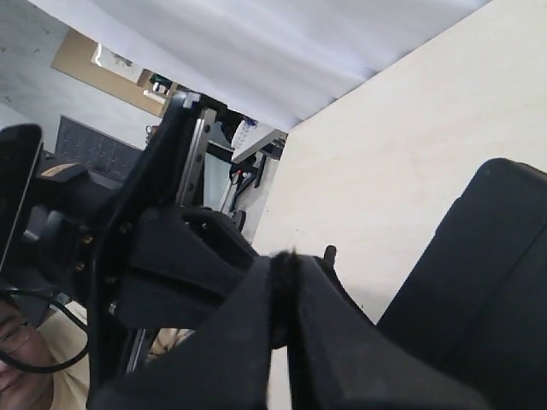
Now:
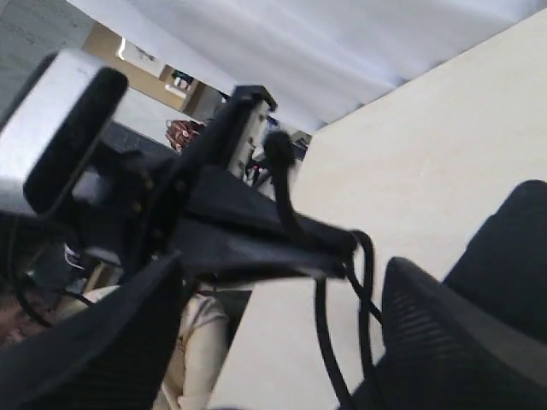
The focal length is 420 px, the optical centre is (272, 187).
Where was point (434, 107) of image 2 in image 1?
[404, 96]
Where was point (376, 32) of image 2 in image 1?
[343, 24]
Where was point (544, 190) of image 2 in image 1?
[505, 167]
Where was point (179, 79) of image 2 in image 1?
[158, 84]
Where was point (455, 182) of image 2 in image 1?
[425, 170]
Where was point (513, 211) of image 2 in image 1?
[477, 192]
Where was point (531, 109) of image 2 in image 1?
[496, 92]
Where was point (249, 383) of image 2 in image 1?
hidden
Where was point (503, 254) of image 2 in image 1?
[468, 236]
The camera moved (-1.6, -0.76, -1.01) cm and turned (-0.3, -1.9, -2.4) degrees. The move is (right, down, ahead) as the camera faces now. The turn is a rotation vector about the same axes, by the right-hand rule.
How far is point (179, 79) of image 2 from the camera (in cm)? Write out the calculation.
Match in image 1: (158, 84)
Lens distortion: small
Corrected for the turn = (158, 84) rotated by (0.3, 1.9, 2.4) degrees = (177, 78)
Parallax in x = 177 - 179 = -2 px, too small to triangulate
Depth ≈ 362.3 cm
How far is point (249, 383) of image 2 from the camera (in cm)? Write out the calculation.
Match in image 1: hidden, so can't triangulate
Depth ≈ 62.1 cm
